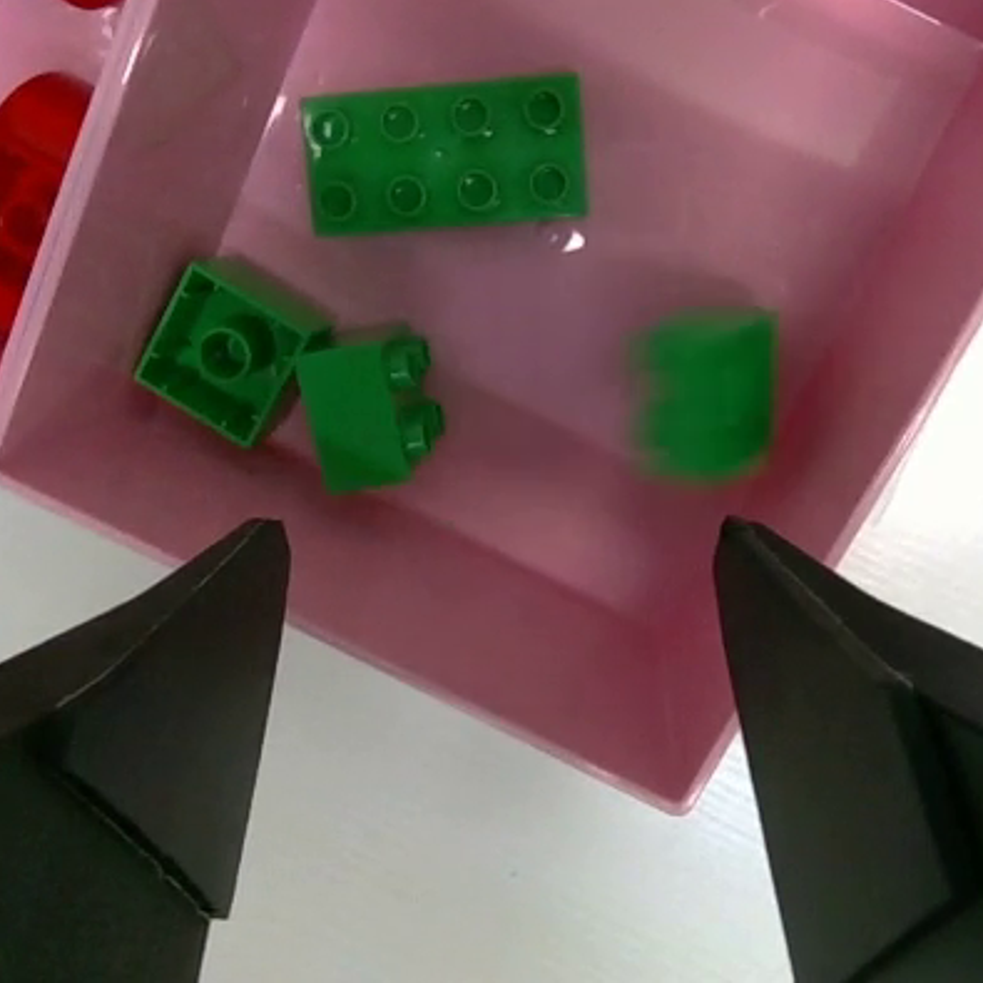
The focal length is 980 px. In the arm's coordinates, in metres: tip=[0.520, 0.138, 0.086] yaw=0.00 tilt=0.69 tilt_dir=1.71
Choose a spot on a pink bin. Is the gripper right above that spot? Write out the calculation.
Pink bin: pixel (852, 36)
Spot straight below the gripper: (546, 420)
Error right in the picture ≈ 0.068 m
Error up in the picture ≈ 0.088 m
Picture right, in the arm's axes = (cos(yaw), sin(yaw)) = (cos(0.00), sin(0.00)) = (1.000, 0.000)
Picture up, in the arm's axes = (-sin(yaw), cos(yaw)) = (0.000, 1.000)
Move = error right * picture right + error up * picture up = 0.068 * (1.000, 0.000) + 0.088 * (0.000, 1.000) = (0.068, 0.088) m
Target = tip + move = (0.520, 0.138) + (0.068, 0.088) = (0.588, 0.226) m
Distance to move = sqrt(0.068^2 + 0.088^2) = 0.111 m
Lined up (within 0.02 m)? 0.111 >= 0.02, so no
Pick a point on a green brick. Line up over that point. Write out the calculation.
Green brick: pixel (454, 155)
Spot straight below the gripper: (546, 420)
Error right in the picture ≈ -0.020 m
Error up in the picture ≈ 0.063 m
Picture right, in the arm's axes = (cos(yaw), sin(yaw)) = (cos(0.00), sin(0.00)) = (1.000, 0.000)
Picture up, in the arm's axes = (-sin(yaw), cos(yaw)) = (0.000, 1.000)
Move = error right * picture right + error up * picture up = -0.020 * (1.000, 0.000) + 0.063 * (0.000, 1.000) = (-0.020, 0.063) m
Target = tip + move = (0.520, 0.138) + (-0.020, 0.063) = (0.500, 0.201) m
Distance to move = sqrt((-0.020)^2 + 0.063^2) = 0.066 m
Lined up before the move (within 0.02 m)? 0.066 >= 0.02, so no
